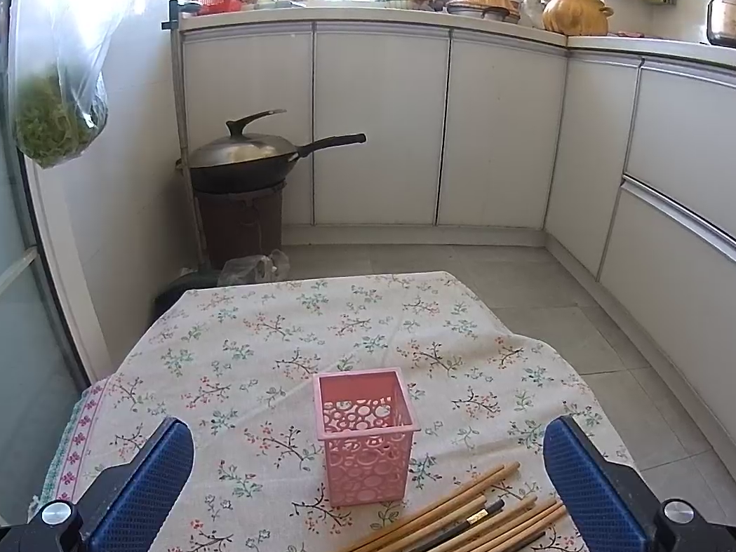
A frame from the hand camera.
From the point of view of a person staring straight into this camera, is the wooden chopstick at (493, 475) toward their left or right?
Left
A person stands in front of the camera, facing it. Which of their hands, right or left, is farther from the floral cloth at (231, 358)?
Left
